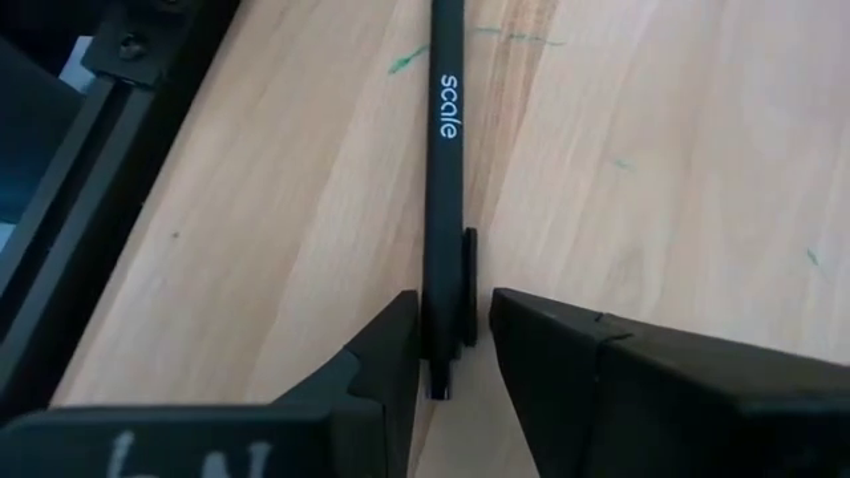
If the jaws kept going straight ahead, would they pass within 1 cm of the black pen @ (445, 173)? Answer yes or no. No.
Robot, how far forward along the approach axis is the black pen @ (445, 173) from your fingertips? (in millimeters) Approximately 13 mm.
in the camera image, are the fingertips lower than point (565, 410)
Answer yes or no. No.
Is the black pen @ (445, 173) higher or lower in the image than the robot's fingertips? Higher.
